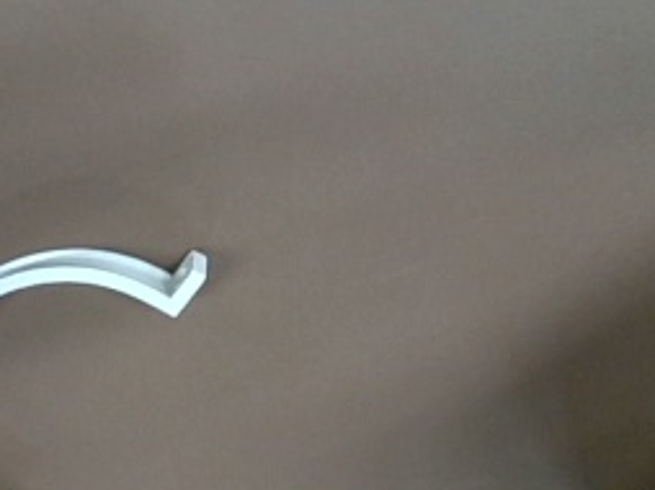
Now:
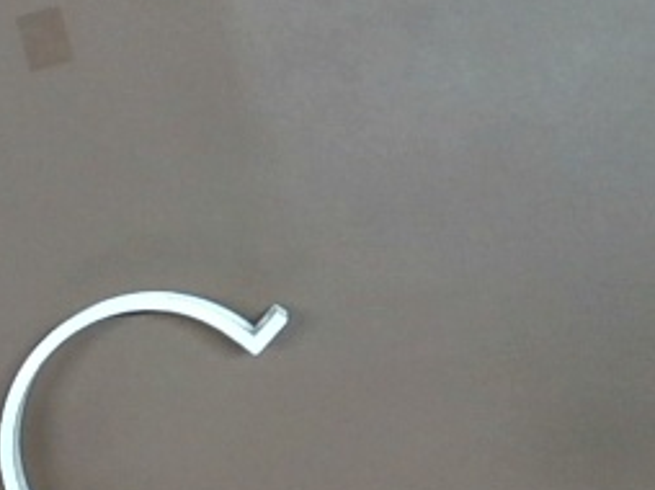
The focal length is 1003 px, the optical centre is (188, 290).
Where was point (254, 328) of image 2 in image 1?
[171, 286]
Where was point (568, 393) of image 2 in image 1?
[531, 305]
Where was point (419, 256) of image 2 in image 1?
[354, 176]
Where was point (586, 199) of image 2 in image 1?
[550, 88]
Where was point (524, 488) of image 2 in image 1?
[485, 406]
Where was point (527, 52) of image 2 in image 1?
out of view
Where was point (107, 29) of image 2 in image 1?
out of view
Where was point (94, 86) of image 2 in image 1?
out of view
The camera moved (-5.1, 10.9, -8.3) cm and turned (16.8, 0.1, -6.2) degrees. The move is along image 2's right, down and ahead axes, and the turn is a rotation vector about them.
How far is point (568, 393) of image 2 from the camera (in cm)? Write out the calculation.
Match in image 1: (531, 305)
Lens distortion: small
Corrected for the turn = (531, 305) rotated by (-16.8, -0.1, 6.2) degrees = (527, 649)
Shift in y = 649 − 393 = 256 px
Pixels from centre = 649 − 290 = 359 px
Depth = (focal length × move down − pixels from centre × move ahead) / shift = (1003 × 10.9 − 359 × (-8.3)) / 256 = (10932.7 − (-2979.7)) / 256 = 13912.4 / 256 = 54.3 cm
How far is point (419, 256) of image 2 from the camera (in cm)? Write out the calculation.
Match in image 1: (354, 176)
Lens distortion: small
Corrected for the turn = (354, 176) rotated by (-16.8, -0.1, 6.2) degrees = (350, 491)
Shift in y = 491 − 256 = 235 px
Pixels from centre = 491 − 290 = 201 px
Depth = (focal length × move down − pixels from centre × move ahead) / shift = (1003 × 10.9 − 201 × (-8.3)) / 235 = (10932.7 − (-1668.3)) / 235 = 12601 / 235 = 53.6 cm
